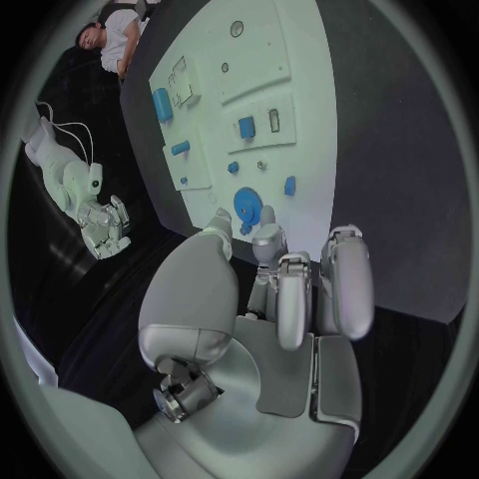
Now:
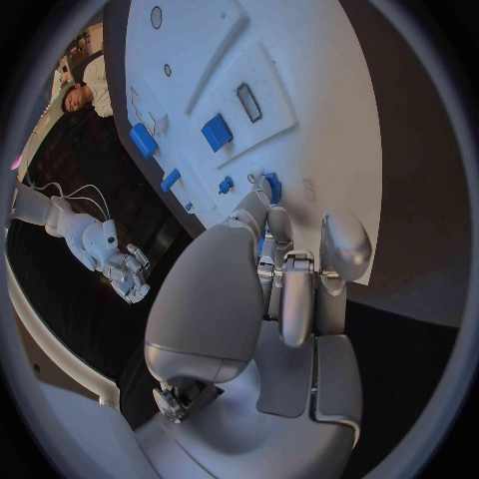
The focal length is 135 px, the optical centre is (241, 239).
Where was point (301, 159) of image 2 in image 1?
[292, 163]
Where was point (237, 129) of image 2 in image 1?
[260, 131]
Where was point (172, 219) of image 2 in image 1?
[137, 203]
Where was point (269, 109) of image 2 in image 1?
[284, 129]
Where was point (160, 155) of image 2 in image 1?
[169, 125]
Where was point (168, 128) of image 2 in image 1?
[195, 105]
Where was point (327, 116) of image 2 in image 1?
[312, 144]
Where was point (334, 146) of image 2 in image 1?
[312, 161]
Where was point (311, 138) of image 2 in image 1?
[301, 153]
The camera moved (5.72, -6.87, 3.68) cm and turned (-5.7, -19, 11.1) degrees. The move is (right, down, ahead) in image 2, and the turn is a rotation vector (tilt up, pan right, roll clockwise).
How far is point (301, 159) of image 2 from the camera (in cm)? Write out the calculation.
Match in image 1: (292, 163)
Lens distortion: too large to triangulate
Estimated depth ≈ 10.1 cm
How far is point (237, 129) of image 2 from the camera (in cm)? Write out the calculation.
Match in image 1: (260, 131)
Lens distortion: too large to triangulate
Estimated depth ≈ 10.7 cm
